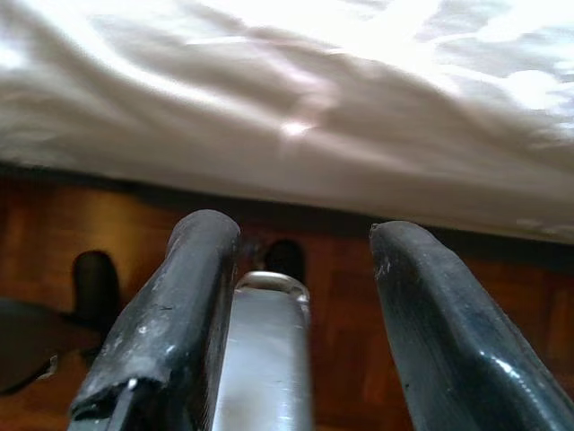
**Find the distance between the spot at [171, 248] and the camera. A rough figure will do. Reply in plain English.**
Looks like 8cm.

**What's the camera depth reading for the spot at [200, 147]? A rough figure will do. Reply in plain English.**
I'd estimate 22cm.

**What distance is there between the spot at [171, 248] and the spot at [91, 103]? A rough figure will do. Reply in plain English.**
Somewhere around 19cm.

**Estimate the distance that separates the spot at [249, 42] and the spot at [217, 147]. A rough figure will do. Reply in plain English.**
6cm

